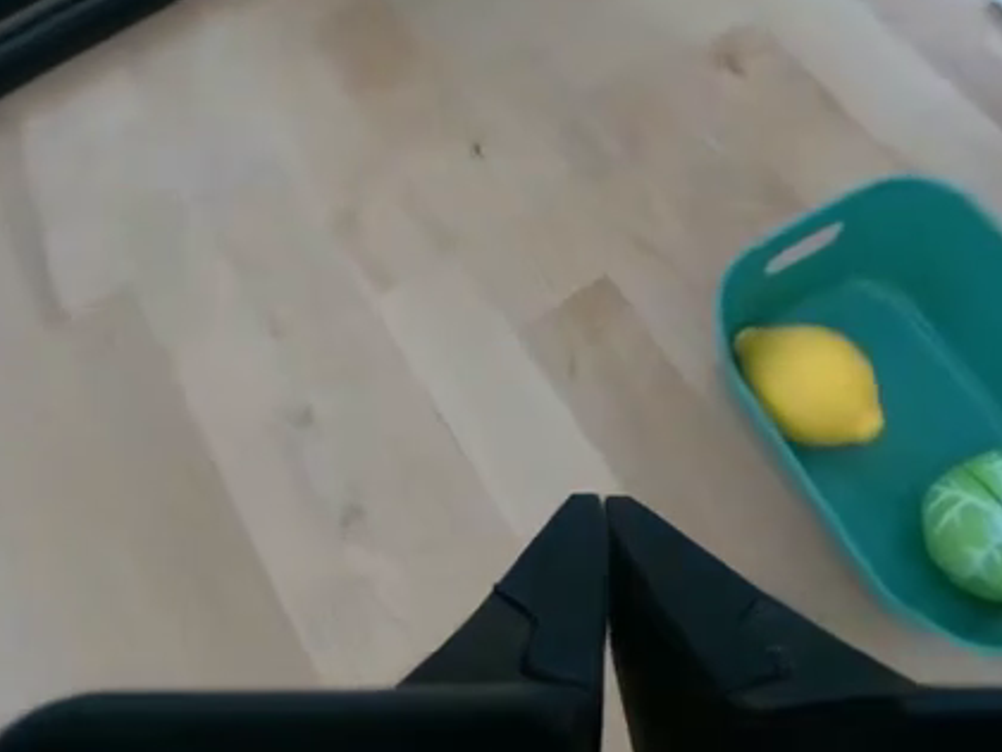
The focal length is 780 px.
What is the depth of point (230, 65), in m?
0.40
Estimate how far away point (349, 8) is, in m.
0.40
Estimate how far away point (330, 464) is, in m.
0.32
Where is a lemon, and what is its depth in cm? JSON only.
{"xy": [809, 383], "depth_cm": 26.7}
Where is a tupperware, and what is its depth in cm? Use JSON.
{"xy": [957, 418], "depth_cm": 29.8}
